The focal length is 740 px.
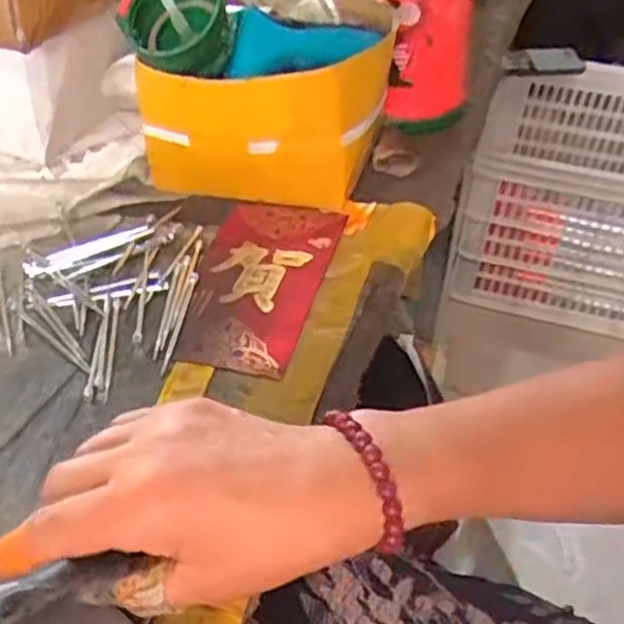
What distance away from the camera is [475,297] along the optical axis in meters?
1.343

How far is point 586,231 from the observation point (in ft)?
4.075

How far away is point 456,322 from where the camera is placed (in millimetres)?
1303

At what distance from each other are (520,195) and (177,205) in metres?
0.780

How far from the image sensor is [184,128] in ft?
1.764

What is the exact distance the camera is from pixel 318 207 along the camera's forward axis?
55.8 cm

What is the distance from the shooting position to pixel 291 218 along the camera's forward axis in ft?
1.803

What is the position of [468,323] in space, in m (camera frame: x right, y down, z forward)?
(0.268, 0.031, 1.310)

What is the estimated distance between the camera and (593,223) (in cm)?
122.9

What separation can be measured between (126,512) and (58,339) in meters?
0.218

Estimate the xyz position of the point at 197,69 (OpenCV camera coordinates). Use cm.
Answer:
(-7.6, -15.2, 51.4)

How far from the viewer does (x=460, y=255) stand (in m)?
1.295

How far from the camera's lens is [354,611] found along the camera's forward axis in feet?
1.390

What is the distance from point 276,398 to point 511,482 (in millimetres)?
149

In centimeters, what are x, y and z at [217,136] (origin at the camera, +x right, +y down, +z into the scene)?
(-6.6, -11.4, 53.2)

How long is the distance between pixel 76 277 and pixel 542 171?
87.1 centimetres

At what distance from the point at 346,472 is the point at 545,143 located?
135.3 centimetres

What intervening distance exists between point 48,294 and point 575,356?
40.67 inches
